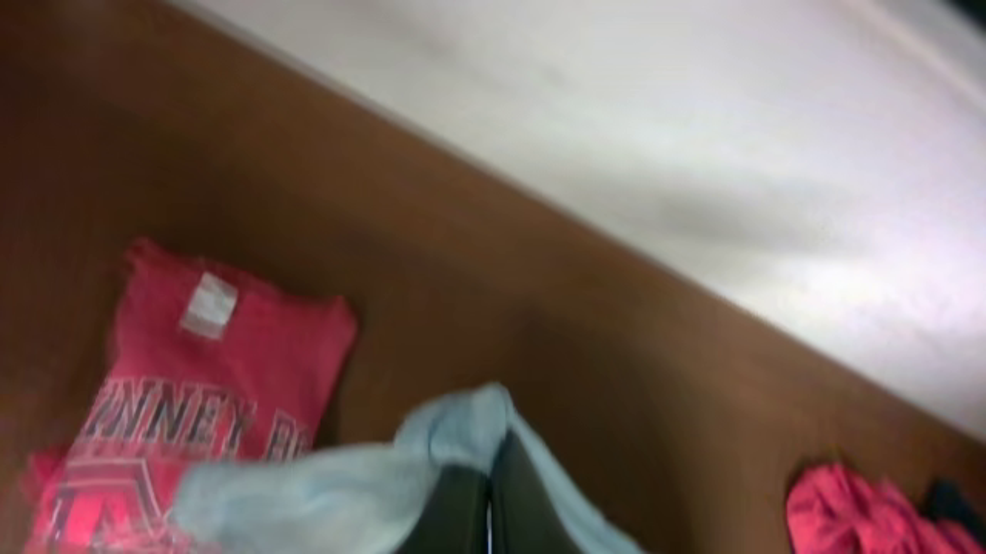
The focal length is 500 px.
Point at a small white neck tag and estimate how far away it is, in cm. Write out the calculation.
Location: (213, 299)
Opposite edges: (198, 333), (223, 281)
Size in pixels = √((223 - 198)² + (333 - 281)²) = 58 px
Real size ≈ 4.6 cm
Distance from the camera = focal length · real size / size in pixels = 500 · 4.6 / 58 = 39.7 cm
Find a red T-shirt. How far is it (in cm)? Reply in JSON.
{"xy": [231, 348], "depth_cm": 41.2}
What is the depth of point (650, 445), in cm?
60.5
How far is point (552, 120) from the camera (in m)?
0.56
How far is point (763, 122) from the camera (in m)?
0.49
